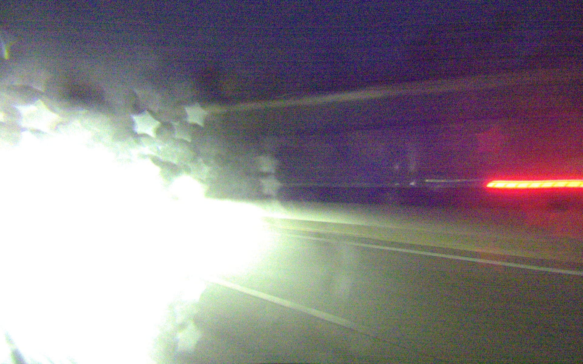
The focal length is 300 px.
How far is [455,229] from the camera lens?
6.99 metres

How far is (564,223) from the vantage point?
5823 millimetres

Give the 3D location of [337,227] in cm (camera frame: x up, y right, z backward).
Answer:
(-133, 148, -883)

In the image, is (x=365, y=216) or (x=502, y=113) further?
(x=502, y=113)

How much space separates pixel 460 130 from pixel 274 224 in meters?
17.0

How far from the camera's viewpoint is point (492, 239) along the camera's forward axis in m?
6.51

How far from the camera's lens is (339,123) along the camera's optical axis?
71.7 feet

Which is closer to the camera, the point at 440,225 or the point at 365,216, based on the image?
the point at 440,225

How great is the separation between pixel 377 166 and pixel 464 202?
17560 millimetres

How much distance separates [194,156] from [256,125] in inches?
825

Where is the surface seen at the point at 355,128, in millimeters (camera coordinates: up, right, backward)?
(4678, 6273, -27915)

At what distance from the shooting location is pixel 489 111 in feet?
64.1

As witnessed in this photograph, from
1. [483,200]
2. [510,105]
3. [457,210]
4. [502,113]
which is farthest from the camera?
[502,113]

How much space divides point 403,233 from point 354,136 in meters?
19.6

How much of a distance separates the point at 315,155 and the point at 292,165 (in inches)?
117

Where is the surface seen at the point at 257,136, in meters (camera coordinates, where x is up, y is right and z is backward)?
(4.32, -2.89, -30.12)

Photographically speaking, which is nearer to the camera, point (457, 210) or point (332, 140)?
point (457, 210)

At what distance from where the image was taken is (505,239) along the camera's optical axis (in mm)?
6330

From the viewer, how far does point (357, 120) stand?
21631mm

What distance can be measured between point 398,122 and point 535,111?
27.5 feet

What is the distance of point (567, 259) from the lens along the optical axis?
18.5ft

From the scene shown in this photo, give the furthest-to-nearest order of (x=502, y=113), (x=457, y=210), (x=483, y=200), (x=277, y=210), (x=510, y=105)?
1. (x=502, y=113)
2. (x=510, y=105)
3. (x=277, y=210)
4. (x=483, y=200)
5. (x=457, y=210)

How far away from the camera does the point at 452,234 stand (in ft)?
23.0
